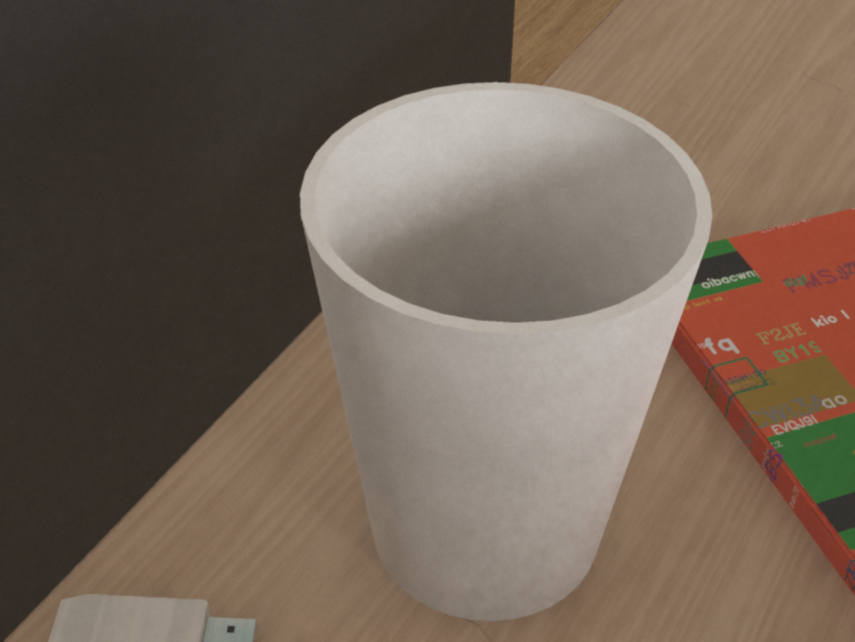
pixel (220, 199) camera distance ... 0.552 m
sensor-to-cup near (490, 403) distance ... 0.253 m
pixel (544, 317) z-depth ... 0.329 m
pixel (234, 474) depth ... 0.353 m
